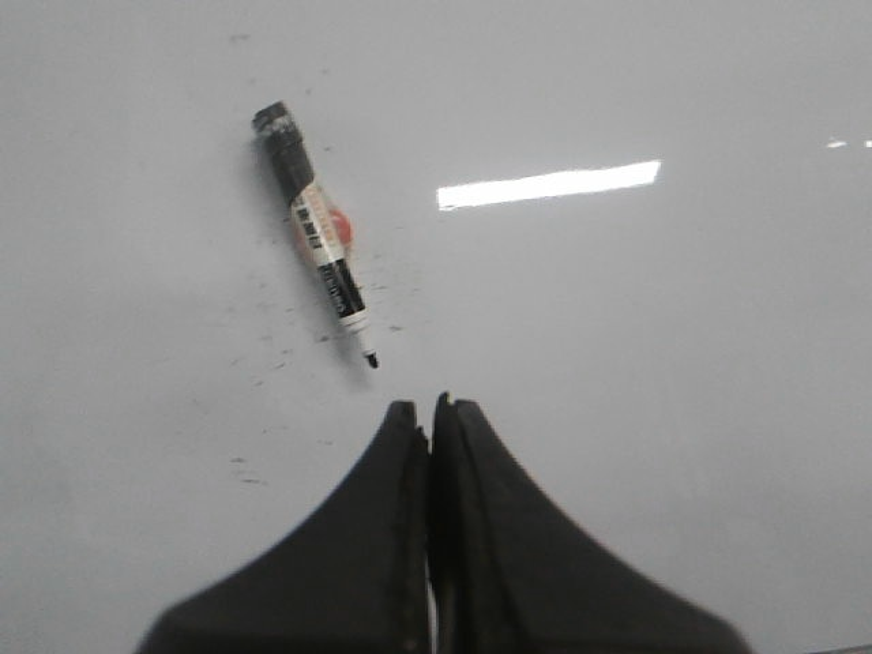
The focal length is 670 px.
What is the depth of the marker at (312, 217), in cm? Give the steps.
Real span: about 13.4 cm
Endpoints: (268, 107), (371, 365)
Span in the image = sqrt((371 - 268)^2 + (365 - 107)^2) = 278 px
Distance from the camera = focal length * real span / span in the image = 670 * 13.4 / 278 = 32.3 cm
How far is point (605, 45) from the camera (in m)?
0.347
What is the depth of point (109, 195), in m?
0.342
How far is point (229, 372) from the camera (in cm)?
35.3
